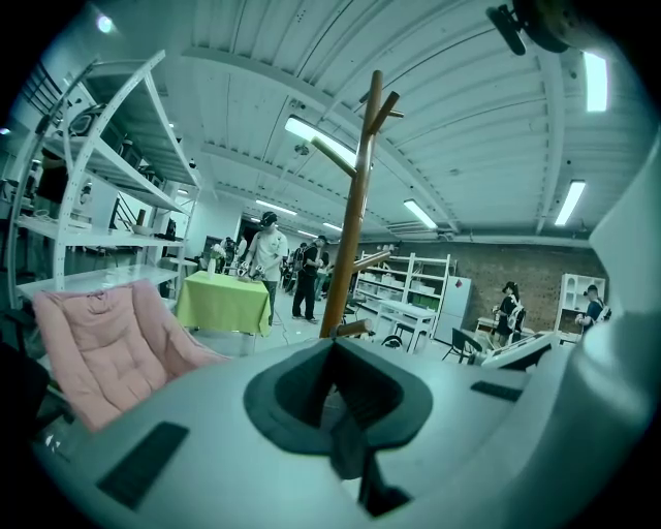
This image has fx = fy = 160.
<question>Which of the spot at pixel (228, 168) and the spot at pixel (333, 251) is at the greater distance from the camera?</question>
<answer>The spot at pixel (333, 251)</answer>
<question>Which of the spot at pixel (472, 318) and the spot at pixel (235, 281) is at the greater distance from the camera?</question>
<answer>The spot at pixel (472, 318)</answer>
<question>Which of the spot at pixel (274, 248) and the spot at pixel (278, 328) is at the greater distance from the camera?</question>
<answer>The spot at pixel (278, 328)</answer>
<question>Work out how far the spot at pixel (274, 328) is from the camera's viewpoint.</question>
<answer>About 2.19m</answer>
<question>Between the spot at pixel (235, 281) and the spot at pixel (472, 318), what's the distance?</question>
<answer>About 4.49m</answer>
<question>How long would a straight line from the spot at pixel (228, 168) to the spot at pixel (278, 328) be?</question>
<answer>About 3.49m</answer>
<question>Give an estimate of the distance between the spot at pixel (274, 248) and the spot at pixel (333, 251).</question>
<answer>About 3.06m</answer>
